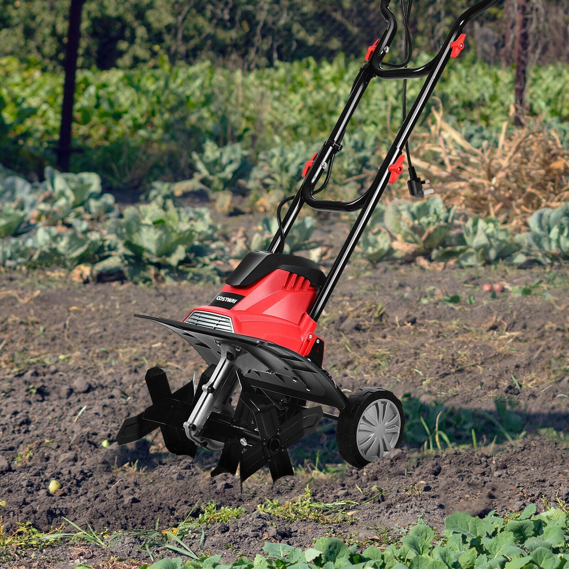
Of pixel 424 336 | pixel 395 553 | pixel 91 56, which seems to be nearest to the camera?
pixel 395 553

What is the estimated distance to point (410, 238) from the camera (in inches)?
389

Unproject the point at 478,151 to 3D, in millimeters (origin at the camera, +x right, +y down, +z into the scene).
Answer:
(1534, -1055, 11203)

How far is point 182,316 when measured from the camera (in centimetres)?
827

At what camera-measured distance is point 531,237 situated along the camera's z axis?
30.9 ft

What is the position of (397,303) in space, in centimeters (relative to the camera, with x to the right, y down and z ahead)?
(66, 11, 832)

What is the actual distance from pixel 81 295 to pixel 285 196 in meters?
4.22

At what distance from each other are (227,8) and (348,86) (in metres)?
11.6

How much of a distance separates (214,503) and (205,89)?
47.0 ft

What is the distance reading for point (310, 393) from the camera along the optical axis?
4.61 m

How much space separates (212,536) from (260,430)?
1.43ft

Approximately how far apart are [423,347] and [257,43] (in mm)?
21424

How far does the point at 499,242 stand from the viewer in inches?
372

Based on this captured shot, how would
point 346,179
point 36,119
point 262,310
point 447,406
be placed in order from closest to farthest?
point 262,310 → point 447,406 → point 346,179 → point 36,119

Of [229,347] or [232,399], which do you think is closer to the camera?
[229,347]

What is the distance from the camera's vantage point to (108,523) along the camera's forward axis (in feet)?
15.6

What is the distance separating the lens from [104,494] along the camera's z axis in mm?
5109

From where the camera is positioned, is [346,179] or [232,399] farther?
[346,179]

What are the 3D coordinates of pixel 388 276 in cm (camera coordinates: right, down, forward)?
(69, -5, 946)

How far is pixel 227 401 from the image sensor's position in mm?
4762

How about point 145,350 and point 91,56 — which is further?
point 91,56

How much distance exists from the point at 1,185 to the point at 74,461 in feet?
22.2

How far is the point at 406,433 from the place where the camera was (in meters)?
5.76
